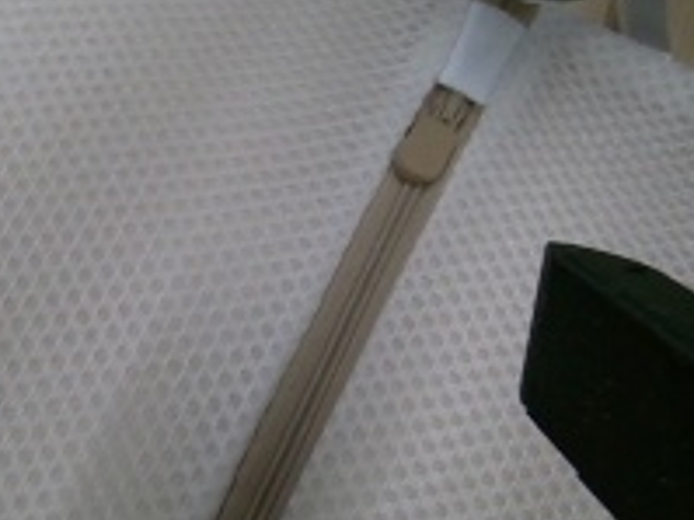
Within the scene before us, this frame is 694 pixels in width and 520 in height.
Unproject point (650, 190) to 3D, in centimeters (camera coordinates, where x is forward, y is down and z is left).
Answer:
(19.5, -1.6, -7.0)

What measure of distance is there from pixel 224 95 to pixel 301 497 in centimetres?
8.8

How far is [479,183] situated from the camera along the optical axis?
7.13 inches

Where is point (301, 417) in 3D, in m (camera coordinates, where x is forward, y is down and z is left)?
(0.152, 0.031, 0.009)

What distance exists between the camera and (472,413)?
0.16m

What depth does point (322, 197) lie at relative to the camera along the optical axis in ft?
0.55

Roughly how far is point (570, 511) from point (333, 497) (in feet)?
0.16

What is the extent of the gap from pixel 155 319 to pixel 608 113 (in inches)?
4.80

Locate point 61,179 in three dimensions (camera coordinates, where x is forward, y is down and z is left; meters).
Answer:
(0.152, -0.017, 0.060)

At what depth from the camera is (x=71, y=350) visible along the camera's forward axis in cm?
14.3

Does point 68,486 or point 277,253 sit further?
point 277,253

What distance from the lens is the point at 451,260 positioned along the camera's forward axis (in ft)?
0.56

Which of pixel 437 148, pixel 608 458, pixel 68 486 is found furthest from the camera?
pixel 437 148

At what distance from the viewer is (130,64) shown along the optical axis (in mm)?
165

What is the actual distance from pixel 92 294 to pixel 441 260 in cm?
7.5

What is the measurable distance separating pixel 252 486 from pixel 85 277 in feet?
0.18

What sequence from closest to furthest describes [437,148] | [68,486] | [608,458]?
[608,458], [68,486], [437,148]

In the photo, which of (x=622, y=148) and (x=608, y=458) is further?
(x=622, y=148)

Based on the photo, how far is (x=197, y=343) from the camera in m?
0.15

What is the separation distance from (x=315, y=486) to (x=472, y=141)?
87mm

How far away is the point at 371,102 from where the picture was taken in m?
0.18

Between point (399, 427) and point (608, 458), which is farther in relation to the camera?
point (399, 427)

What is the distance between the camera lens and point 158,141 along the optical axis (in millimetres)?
161
